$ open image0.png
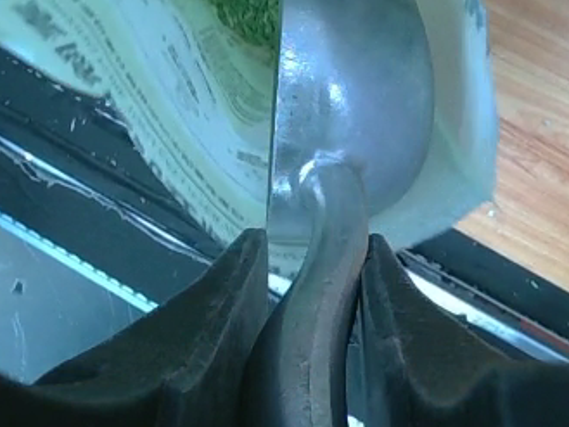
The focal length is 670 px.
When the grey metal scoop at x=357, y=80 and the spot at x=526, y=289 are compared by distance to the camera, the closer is the grey metal scoop at x=357, y=80.
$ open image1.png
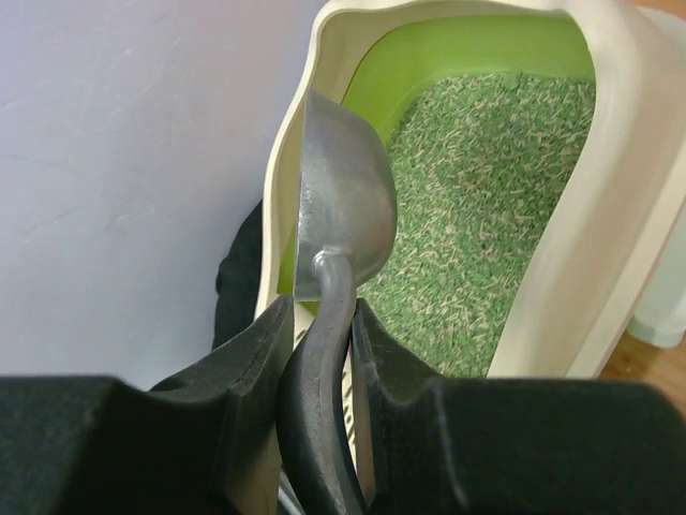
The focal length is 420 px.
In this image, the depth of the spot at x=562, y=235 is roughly 7 inches.
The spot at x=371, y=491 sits 3 inches from the camera.
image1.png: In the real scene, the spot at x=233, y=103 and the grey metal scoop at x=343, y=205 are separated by 17 inches, point to point.
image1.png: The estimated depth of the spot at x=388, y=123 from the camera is 17 inches.
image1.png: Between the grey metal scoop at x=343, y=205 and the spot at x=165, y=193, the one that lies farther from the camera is the spot at x=165, y=193.
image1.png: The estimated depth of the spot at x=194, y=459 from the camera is 2 inches.
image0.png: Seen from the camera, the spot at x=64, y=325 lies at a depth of 20 inches.
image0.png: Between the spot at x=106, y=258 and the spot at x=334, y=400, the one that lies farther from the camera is the spot at x=106, y=258.
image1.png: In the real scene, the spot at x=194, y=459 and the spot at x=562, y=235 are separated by 7 inches, point to point.
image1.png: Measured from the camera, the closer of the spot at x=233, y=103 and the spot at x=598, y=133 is the spot at x=598, y=133.
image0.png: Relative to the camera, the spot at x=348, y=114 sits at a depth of 6 inches.
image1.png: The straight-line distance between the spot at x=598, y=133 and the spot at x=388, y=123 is 10 inches.
